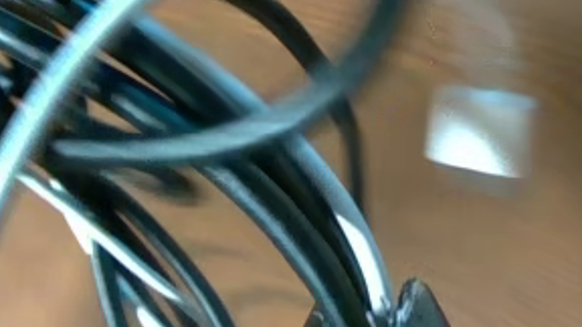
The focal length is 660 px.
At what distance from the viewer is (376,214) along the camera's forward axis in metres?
0.46

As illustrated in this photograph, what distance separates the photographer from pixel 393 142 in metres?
0.48

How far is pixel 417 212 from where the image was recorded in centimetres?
43.7

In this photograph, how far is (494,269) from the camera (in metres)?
0.38

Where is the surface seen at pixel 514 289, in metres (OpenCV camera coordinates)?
(0.127, 0.071, 0.366)

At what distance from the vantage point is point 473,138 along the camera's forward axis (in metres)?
0.44

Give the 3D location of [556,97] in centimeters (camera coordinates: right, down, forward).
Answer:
(17.4, -4.2, 41.1)

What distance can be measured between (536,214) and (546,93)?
0.09 metres

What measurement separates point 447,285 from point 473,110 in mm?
129

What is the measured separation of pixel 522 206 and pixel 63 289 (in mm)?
453

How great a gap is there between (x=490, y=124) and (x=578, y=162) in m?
0.07

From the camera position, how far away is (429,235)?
42.1 centimetres

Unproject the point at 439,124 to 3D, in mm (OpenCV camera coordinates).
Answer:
(108, -28, 464)

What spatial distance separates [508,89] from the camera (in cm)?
43.9

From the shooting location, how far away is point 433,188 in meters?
0.44

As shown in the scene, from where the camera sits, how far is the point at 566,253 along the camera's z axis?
35.6 centimetres
